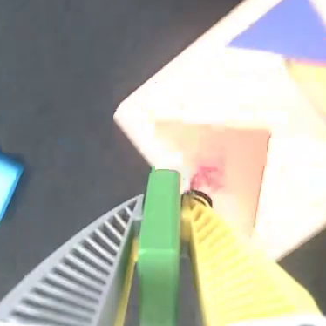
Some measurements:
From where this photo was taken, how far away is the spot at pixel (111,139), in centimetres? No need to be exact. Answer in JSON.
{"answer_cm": 21}
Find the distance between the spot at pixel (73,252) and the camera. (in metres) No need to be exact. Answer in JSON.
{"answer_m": 0.10}
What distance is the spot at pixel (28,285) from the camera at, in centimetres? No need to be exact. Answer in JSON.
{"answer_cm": 9}
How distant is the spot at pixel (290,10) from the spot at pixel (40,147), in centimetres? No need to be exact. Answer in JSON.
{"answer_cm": 15}
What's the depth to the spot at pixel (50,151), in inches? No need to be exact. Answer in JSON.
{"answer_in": 9}
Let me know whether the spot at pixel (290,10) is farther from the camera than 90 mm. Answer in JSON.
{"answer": true}
